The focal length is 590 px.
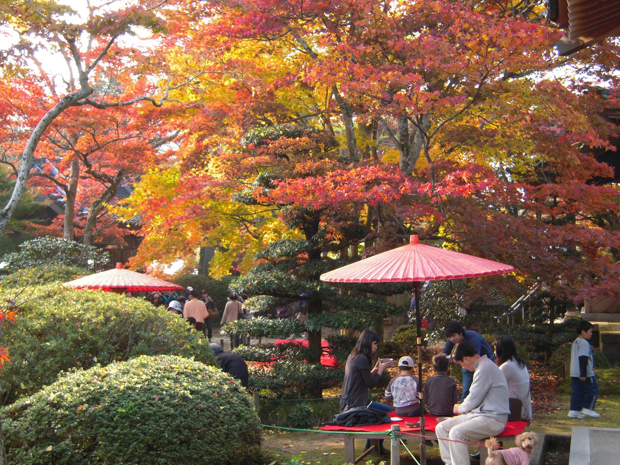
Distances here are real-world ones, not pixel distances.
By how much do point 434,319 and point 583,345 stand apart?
4347mm

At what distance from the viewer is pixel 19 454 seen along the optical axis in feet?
15.2

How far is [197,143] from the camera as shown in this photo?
14.3 m

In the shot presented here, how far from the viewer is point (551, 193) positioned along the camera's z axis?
9221mm

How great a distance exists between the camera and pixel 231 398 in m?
5.49

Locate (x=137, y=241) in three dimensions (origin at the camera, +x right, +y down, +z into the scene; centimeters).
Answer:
(-798, 42, 2732)

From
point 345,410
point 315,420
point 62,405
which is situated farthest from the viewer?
point 315,420

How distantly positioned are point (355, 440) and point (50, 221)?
20.3 metres

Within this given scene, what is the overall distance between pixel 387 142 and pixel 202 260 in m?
12.4

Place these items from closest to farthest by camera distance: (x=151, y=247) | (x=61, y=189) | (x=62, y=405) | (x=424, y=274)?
1. (x=62, y=405)
2. (x=424, y=274)
3. (x=151, y=247)
4. (x=61, y=189)

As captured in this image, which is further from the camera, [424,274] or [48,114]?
[48,114]

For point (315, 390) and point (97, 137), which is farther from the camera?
point (97, 137)

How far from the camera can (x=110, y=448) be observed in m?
4.62

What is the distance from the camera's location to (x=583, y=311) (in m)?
18.2

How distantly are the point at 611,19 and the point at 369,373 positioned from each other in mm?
4694

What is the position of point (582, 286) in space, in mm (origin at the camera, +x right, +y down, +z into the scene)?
(3868, 762, 8358)

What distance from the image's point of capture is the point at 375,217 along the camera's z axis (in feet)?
35.1

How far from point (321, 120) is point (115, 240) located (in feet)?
48.6

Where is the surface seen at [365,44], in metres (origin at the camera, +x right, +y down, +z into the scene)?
(0.95, -3.19, 10.02)

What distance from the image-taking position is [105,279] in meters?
10.2

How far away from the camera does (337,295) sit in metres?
9.98

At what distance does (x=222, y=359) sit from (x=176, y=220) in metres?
6.57

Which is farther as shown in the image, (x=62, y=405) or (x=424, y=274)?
(x=424, y=274)
